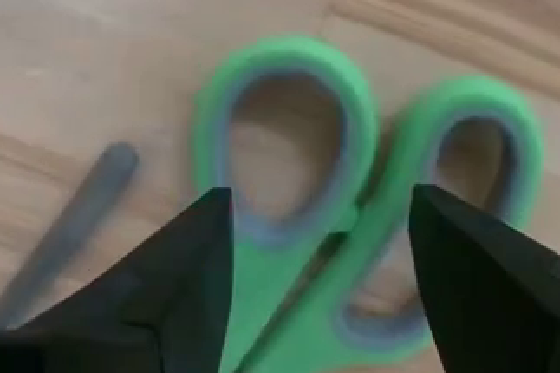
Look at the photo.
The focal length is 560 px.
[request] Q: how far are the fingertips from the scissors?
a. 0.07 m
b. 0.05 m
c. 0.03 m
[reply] b
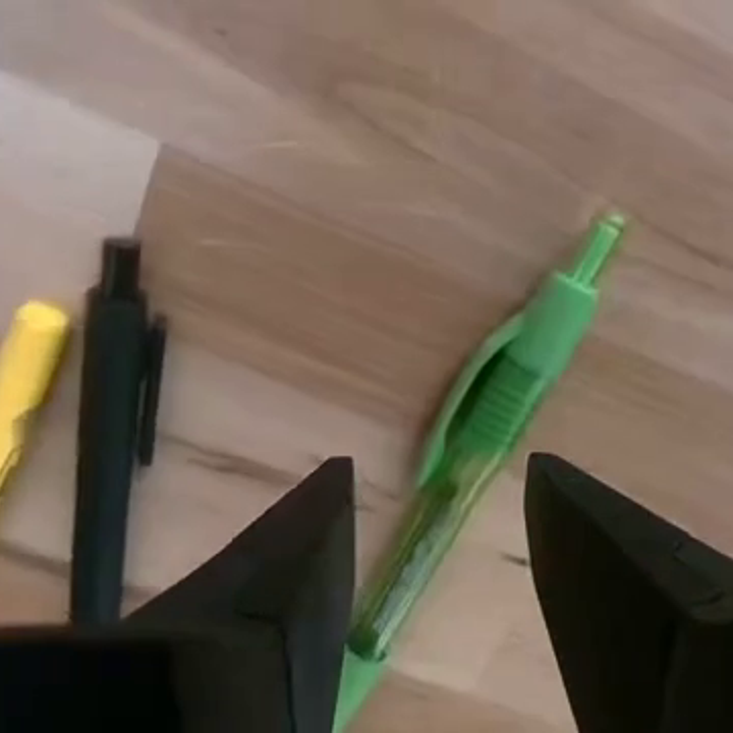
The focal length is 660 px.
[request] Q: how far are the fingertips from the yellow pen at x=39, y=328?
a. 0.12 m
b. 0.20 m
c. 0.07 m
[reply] c
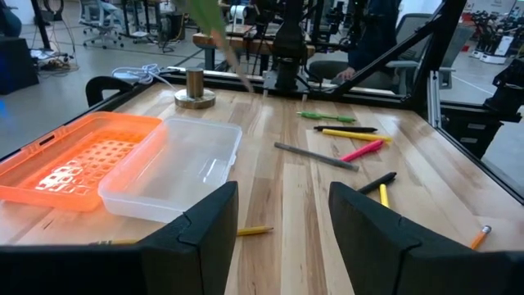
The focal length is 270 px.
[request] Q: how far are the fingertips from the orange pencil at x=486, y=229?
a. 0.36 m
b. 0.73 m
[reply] a
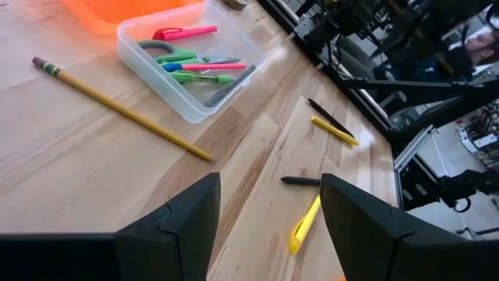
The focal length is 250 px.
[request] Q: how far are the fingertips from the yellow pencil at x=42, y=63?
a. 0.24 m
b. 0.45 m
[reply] a
